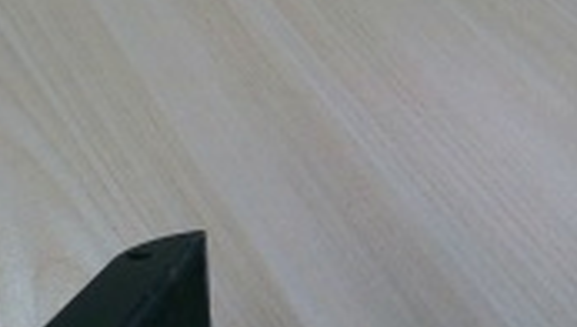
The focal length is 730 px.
1. Which is closer to where the photo was taken from, pixel column 145, row 208 or pixel column 75, row 81? Reply in plain English.
Closer: pixel column 145, row 208
2. Out of pixel column 308, row 321 and pixel column 61, row 191, which one is the farther away? Reply in plain English.
Pixel column 61, row 191, by depth.
3. How far into the scene is pixel column 145, row 165, counting from the camera? In centimetres, please. Reply in plain English.
Roughly 16.7 centimeters.
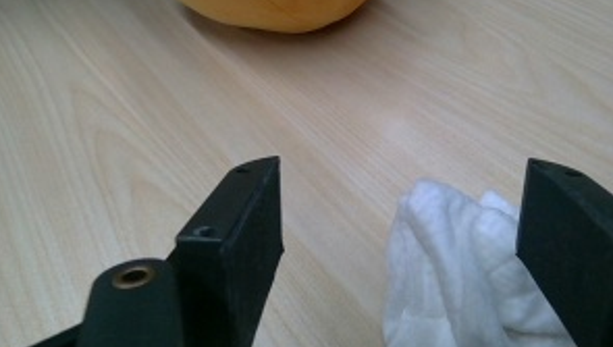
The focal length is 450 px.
4. Which is closer to where the photo was taken from, pixel column 366, row 121 or pixel column 393, row 202? Reply in plain English.
Closer: pixel column 393, row 202
5. Out of pixel column 171, row 219 and pixel column 17, row 98, which one is the farther away? Reply in plain English.
Pixel column 17, row 98, by depth.
6. How far into the scene is pixel column 568, row 196, counting from the camera? In centimetres, please. Reply in plain English.
Roughly 7.6 centimeters.
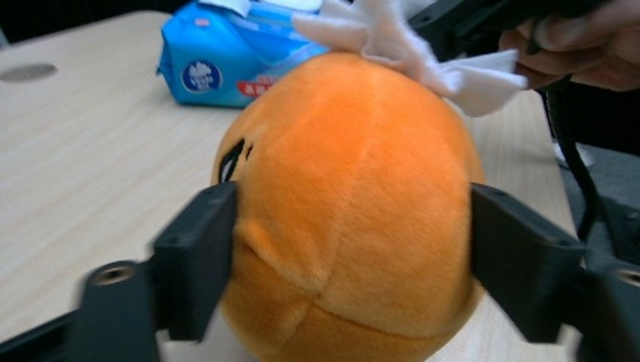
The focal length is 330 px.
7. Which is closer to where the photo was taken from, pixel column 530, row 88 or pixel column 32, row 29? Reply in plain English.
Closer: pixel column 530, row 88
8. Out of pixel column 240, row 124 and pixel column 609, row 198, which one is the farther away? Reply in plain English.
Pixel column 609, row 198, by depth.
9. How far into the scene is pixel column 618, row 15, counting from the camera? In centimetres, please. Reply in plain English.
Roughly 13.8 centimeters.
